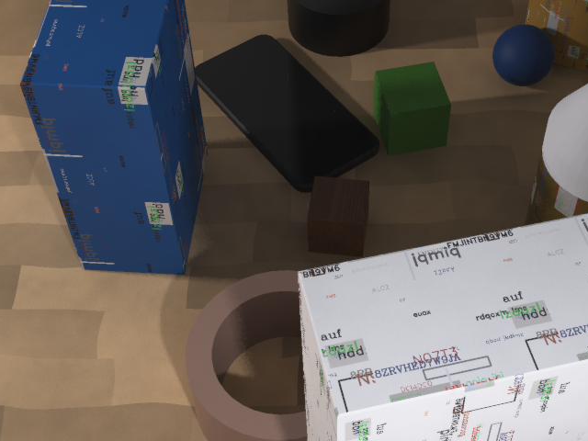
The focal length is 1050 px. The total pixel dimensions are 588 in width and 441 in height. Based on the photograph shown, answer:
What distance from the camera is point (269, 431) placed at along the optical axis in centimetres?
52.8

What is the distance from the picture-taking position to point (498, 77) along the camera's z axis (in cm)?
74.4

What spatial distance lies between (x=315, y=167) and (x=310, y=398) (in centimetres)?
26.9

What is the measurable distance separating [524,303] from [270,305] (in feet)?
0.771

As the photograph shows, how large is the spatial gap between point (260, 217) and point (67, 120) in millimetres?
168

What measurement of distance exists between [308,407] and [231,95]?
323mm

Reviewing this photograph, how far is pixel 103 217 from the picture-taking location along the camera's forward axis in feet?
1.995

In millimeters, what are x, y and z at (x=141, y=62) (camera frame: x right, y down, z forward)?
(-77, -80, 532)

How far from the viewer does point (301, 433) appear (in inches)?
20.75

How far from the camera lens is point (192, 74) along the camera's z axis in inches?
25.15

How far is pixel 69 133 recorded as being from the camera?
55.3 centimetres

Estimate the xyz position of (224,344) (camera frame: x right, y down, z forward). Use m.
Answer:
(-0.039, 0.070, 0.586)

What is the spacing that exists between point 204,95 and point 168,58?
0.175 metres

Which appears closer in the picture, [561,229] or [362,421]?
[362,421]

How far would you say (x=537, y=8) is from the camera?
28.72 inches

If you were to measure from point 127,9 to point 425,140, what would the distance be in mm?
232

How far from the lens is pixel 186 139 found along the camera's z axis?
0.629 metres

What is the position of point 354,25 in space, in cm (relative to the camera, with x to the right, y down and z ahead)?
(4.3, -13.9, 74.1)

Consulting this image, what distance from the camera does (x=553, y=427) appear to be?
1.309 ft
